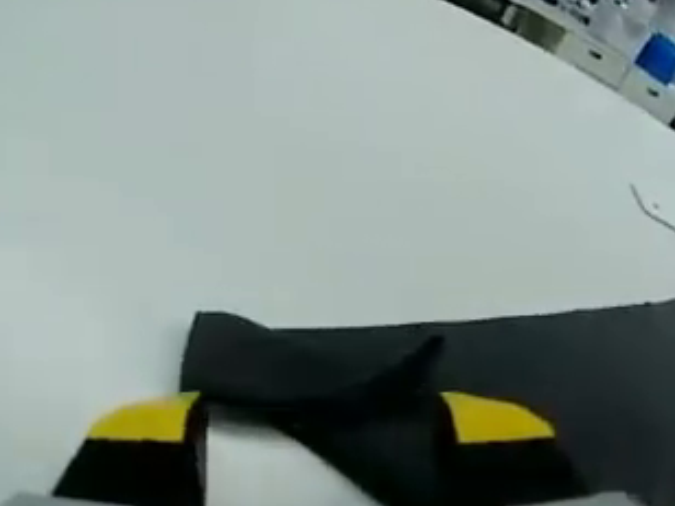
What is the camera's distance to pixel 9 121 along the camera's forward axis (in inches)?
7.73

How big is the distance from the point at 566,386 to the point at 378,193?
14.6 centimetres

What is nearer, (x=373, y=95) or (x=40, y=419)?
(x=40, y=419)

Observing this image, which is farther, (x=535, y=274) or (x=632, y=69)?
(x=632, y=69)

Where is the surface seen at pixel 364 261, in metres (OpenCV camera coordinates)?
(0.013, 0.004, 0.217)

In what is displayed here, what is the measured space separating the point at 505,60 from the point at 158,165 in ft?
1.975

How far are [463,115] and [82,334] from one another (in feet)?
1.188

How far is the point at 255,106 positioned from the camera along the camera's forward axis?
0.286m

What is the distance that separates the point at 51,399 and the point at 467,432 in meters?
0.122

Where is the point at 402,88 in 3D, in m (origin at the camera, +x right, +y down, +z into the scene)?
(0.059, -0.146, 0.392)

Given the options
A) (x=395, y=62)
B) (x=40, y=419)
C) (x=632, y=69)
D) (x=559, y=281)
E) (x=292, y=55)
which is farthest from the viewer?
(x=632, y=69)

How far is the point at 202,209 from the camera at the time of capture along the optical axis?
204 millimetres

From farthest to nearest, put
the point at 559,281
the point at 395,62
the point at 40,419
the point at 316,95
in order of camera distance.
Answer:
the point at 395,62
the point at 316,95
the point at 559,281
the point at 40,419

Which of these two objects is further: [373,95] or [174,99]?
[373,95]

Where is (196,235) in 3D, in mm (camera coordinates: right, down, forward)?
(-61, -7, 193)

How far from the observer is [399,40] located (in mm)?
506

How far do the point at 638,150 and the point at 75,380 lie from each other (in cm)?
72.7

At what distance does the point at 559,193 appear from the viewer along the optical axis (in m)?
0.351

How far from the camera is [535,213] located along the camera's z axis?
311 millimetres

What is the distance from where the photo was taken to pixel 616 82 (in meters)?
1.985

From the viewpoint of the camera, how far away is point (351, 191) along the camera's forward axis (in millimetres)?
253

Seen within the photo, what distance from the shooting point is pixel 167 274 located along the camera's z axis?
0.173 meters

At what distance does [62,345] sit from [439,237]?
0.630ft
